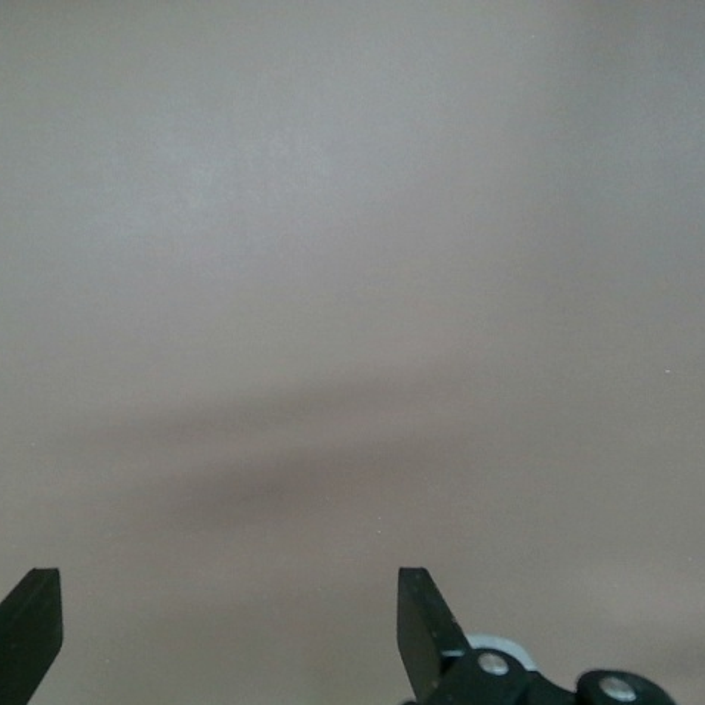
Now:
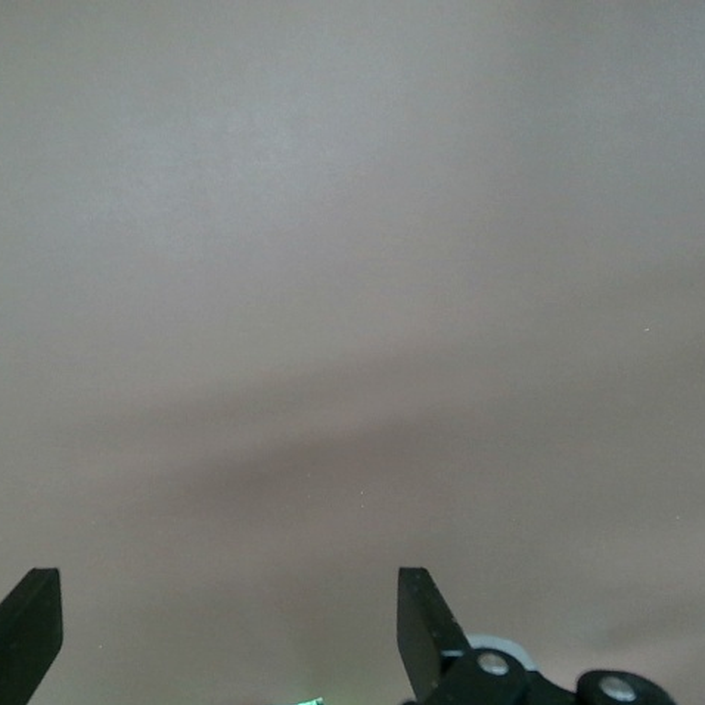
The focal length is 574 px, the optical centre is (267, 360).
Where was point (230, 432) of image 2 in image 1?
[249, 452]
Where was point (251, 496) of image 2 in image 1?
[265, 516]
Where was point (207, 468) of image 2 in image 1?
[223, 486]
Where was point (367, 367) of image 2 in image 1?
[389, 396]
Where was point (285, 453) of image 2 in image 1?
[302, 476]
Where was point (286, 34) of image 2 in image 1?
[333, 65]
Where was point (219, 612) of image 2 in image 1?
[223, 632]
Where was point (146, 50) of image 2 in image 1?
[195, 71]
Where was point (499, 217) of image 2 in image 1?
[527, 256]
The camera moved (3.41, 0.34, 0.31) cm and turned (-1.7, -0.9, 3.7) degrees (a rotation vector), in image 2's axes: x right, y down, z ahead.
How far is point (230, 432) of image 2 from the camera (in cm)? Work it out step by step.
Same point in image 1: (249, 452)
Lens distortion: small
Corrected for the turn = (249, 452) rotated by (1.7, 0.9, -3.7) degrees = (263, 435)
Parallax in x = 263 − 230 = 33 px
Pixels from centre = 263 − 267 = -4 px
Depth = (focal length × move right − pixels from centre × move ahead) / parallax = (574 × 3.41 − (-4) × 0.31) / 33 = (1957.34 − (-1.24)) / 33 = 1958.58 / 33 = 59.4 cm
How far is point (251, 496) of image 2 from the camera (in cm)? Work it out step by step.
Same point in image 1: (265, 516)
Lens distortion: small
Corrected for the turn = (265, 516) rotated by (1.7, 0.9, -3.7) degrees = (283, 497)
Parallax in x = 283 − 251 = 32 px
Pixels from centre = 283 − 267 = 16 px
Depth = (focal length × move right − pixels from centre × move ahead) / parallax = (574 × 3.41 − 16 × 0.31) / 32 = (1957.34 − 4.96) / 32 = 1952.38 / 32 = 61.0 cm
